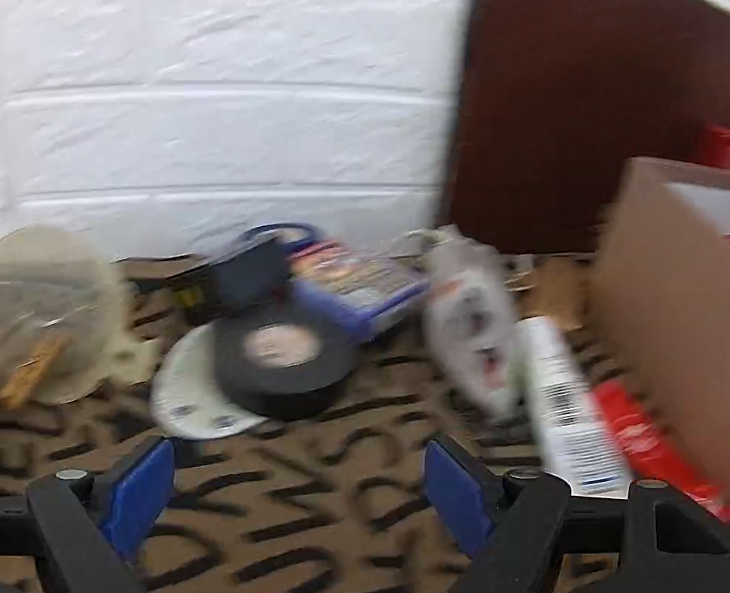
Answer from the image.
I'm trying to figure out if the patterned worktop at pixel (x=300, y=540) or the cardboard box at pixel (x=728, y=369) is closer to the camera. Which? The patterned worktop
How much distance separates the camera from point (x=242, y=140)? 356 mm
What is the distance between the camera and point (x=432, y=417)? 252 mm
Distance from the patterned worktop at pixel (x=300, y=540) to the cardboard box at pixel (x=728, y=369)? 238 mm
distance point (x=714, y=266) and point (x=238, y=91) 298 mm
